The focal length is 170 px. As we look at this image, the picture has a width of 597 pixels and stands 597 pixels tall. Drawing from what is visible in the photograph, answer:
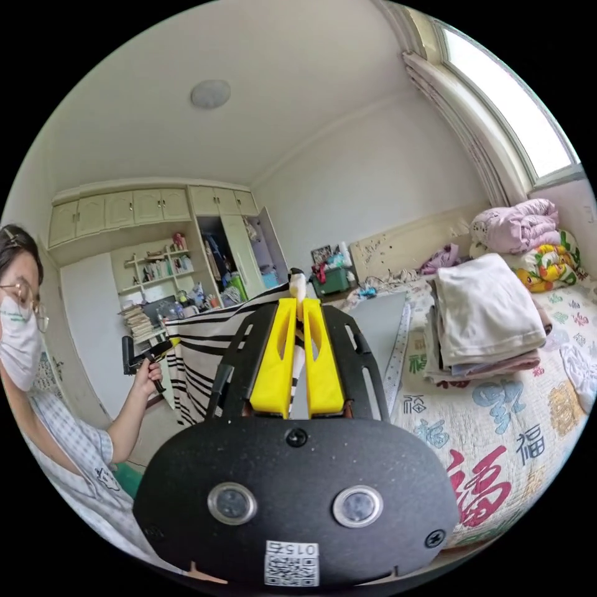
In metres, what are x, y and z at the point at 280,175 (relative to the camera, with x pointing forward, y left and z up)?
(2.867, 0.324, 2.419)

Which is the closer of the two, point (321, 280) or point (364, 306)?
point (364, 306)

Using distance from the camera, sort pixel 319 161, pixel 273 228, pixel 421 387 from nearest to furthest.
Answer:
pixel 421 387, pixel 319 161, pixel 273 228

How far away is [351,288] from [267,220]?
2170mm

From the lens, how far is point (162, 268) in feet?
7.73

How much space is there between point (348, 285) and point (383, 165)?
197.7cm

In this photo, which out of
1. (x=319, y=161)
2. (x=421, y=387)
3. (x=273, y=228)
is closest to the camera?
(x=421, y=387)

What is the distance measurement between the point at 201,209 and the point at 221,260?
96.0cm

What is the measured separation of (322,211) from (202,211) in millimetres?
2030

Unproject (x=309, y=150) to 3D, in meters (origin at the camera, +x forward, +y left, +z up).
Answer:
(2.433, -0.212, 2.674)

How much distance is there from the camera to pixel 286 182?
2863 millimetres

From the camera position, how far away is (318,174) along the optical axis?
252.9 centimetres

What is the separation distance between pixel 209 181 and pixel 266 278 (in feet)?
7.17

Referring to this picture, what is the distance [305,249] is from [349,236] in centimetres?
85.4

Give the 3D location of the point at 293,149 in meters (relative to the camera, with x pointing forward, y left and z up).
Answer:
(2.467, 0.078, 2.742)

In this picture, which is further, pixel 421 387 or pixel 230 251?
pixel 230 251

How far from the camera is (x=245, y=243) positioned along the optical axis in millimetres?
3090

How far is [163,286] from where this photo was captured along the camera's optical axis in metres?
2.41

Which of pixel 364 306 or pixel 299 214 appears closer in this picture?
pixel 364 306

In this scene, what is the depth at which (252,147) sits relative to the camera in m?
2.14

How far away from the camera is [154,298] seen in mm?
2278

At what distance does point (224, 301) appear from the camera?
8.884ft

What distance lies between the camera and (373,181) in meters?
2.13
